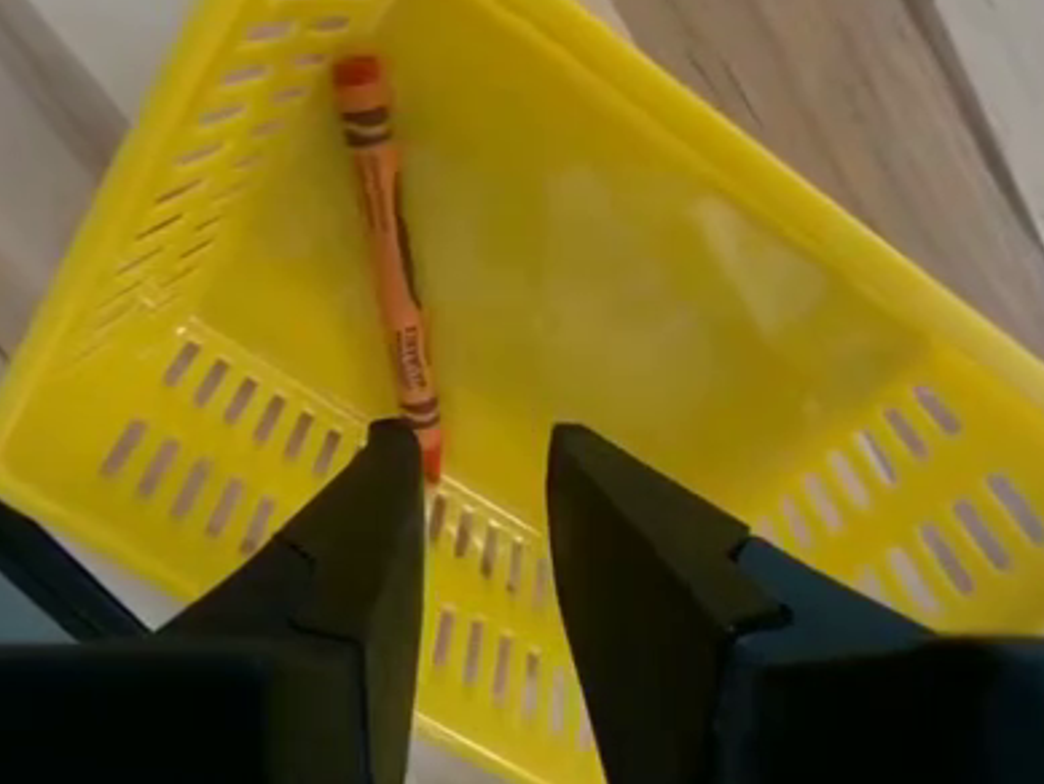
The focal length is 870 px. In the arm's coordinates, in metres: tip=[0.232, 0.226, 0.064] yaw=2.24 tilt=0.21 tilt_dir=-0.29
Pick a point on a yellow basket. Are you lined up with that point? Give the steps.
Yellow basket: at (827, 473)
Where the gripper would land: (530, 242)
Offset right in the picture ≈ 0.065 m
Offset up in the picture ≈ -0.045 m
Picture right, in the arm's axes = (cos(yaw), sin(yaw)) = (cos(2.24), sin(2.24)) = (-0.620, 0.784)
Picture up, in the arm's axes = (-sin(yaw), cos(yaw)) = (-0.784, -0.620)
Move = offset right × picture right + offset up × picture up = 0.065 × (-0.620, 0.784) + (-0.045) × (-0.784, -0.620) = (-0.005, 0.079) m
Goal = tip + move = (0.232, 0.226) + (-0.005, 0.079) = (0.227, 0.305) m
Length of the move = √((-0.005)² + 0.079²) = 0.079 m
Lined up (within 0.02 m)? 0.079 ≥ 0.02, so no
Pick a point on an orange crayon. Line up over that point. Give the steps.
Orange crayon: at (393, 256)
Where the gripper would land: (530, 242)
Offset right in the picture ≈ -0.025 m
Offset up in the picture ≈ -0.002 m
Picture right, in the arm's axes = (cos(yaw), sin(yaw)) = (cos(2.24), sin(2.24)) = (-0.620, 0.784)
Picture up, in the arm's axes = (-sin(yaw), cos(yaw)) = (-0.784, -0.620)
Move = offset right × picture right + offset up × picture up = -0.025 × (-0.620, 0.784) + (-0.002) × (-0.784, -0.620) = (0.017, -0.018) m
Goal = tip + move = (0.232, 0.226) + (0.017, -0.018) = (0.249, 0.208) m
Length of the move = √(0.017² + (-0.018)²) = 0.025 m
Lined up already (within 0.02 m)? 0.025 ≥ 0.02, so no
